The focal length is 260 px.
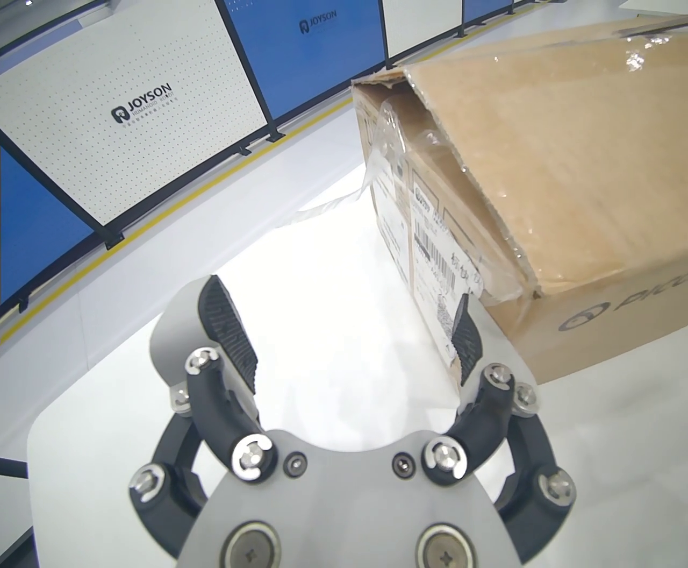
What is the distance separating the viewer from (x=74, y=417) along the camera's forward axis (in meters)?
0.269

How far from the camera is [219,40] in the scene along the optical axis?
160.5cm

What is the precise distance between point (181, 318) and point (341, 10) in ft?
9.716

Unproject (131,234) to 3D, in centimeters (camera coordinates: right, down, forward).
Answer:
(-157.5, -35.5, 176.0)

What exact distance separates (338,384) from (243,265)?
21.9 cm

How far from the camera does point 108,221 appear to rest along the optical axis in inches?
66.85

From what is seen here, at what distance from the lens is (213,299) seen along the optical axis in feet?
0.347

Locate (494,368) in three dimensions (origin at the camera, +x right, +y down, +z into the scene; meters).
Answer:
(0.047, 0.028, 0.083)

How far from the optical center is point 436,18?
8.521 ft

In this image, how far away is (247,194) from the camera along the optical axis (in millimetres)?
1736

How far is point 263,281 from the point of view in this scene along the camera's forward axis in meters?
0.330

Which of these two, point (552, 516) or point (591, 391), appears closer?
point (552, 516)

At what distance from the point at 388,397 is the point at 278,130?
251.9 centimetres

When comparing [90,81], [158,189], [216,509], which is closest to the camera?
[216,509]

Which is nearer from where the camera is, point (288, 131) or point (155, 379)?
point (155, 379)

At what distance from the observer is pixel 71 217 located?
1545mm

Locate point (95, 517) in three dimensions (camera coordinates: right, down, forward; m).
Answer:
(-0.233, 0.211, 0.204)

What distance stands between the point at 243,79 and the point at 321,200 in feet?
6.939

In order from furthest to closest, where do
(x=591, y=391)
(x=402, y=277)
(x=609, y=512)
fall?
(x=402, y=277)
(x=591, y=391)
(x=609, y=512)

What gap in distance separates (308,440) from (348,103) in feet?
9.019

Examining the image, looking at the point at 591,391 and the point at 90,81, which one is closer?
the point at 591,391

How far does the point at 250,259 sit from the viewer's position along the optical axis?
359mm

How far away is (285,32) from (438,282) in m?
2.581
